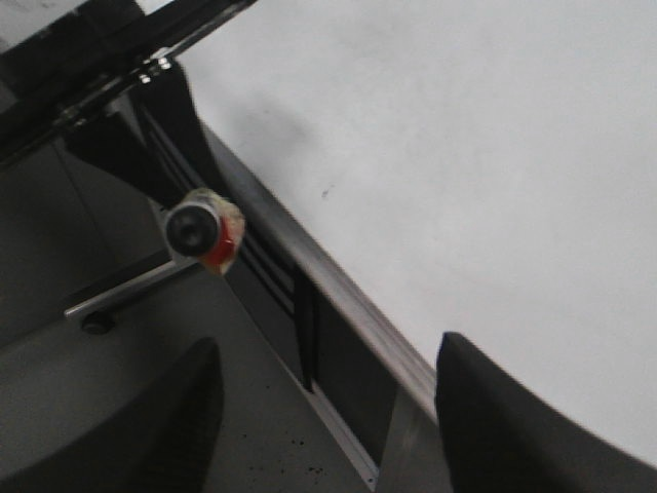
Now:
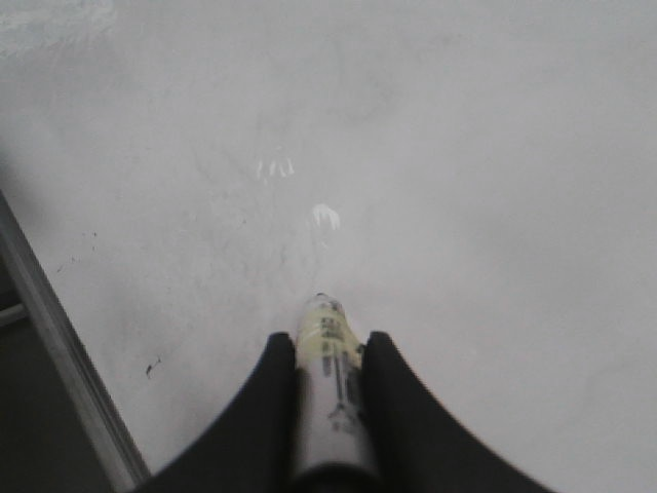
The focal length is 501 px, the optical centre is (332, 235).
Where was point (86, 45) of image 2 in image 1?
out of view
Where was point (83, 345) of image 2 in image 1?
[270, 190]
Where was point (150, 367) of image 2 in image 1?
[324, 191]
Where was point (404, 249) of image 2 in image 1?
[525, 47]
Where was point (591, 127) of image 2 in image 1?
out of view
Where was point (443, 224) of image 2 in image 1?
[556, 19]
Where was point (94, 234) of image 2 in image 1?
[267, 110]
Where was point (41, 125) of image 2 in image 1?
[212, 44]
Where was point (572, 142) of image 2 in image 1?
out of view
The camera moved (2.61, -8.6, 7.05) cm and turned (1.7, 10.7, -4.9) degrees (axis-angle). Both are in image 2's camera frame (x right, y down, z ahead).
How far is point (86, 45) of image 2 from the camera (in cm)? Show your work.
Same point in image 1: out of view, so can't triangulate
Depth by eye ≈ 32.6 cm
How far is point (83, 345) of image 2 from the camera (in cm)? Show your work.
Same point in image 1: (270, 190)
Lens distortion: small
Corrected for the turn = (270, 190) rotated by (-1.7, -10.7, 4.9) degrees = (176, 194)
Parallax in y = 194 - 345 = -151 px
Pixels from centre = 194 - 235 = -41 px
Depth = (focal length * move down - pixels from centre * move ahead) / parallax = (501 * (-8.6) - (-41) * 7.05) / (-151) = (-4308.6 - (-289.05)) / (-151) = -4019.55 / (-151) = 26.6 cm
